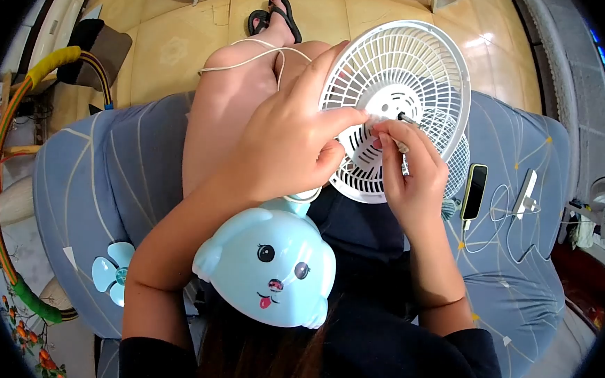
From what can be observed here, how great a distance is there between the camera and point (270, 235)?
16.1 cm

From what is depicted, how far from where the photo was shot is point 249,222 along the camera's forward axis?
16.8 centimetres

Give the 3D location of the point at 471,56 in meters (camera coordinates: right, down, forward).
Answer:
(0.885, -0.697, 0.687)

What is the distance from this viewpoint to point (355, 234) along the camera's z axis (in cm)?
31.3

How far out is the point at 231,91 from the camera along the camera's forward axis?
28.5 centimetres

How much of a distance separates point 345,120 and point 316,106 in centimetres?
2.6

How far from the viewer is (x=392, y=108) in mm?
209

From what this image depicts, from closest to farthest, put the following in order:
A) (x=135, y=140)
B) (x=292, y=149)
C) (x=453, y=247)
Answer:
(x=292, y=149) → (x=135, y=140) → (x=453, y=247)

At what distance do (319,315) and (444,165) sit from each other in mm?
181

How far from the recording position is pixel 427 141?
172 millimetres

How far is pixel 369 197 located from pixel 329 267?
0.391ft

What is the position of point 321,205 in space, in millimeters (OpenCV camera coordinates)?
(27, 23, 304)

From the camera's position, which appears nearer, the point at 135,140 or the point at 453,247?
the point at 135,140

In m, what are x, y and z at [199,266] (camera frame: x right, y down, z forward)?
(-0.083, 0.061, 0.149)

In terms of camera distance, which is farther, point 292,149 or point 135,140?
point 135,140

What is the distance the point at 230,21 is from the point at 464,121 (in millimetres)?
852

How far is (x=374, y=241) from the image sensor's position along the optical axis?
317 millimetres

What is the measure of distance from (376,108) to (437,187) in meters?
0.10

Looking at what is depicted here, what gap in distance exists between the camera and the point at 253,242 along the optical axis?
15.6cm

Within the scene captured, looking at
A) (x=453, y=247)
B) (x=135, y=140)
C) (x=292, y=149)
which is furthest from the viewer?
(x=453, y=247)

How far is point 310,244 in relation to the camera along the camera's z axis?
0.17 metres

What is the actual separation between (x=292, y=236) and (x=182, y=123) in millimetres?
330
